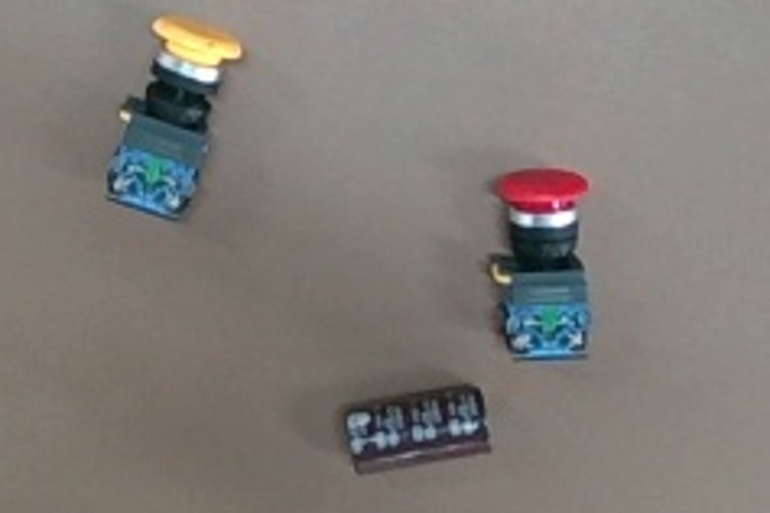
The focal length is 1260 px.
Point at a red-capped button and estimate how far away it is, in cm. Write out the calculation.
Position in the image: (540, 193)
Endpoints: (498, 191), (586, 191)
Size in pixels = 586 - 498 = 88 px
Real size ≈ 3.6 cm
Distance = focal length · real size / size in pixels = 1260 · 3.6 / 88 = 51.5 cm
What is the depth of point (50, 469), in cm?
58.2
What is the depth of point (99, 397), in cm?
57.5
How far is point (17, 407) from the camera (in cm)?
57.7
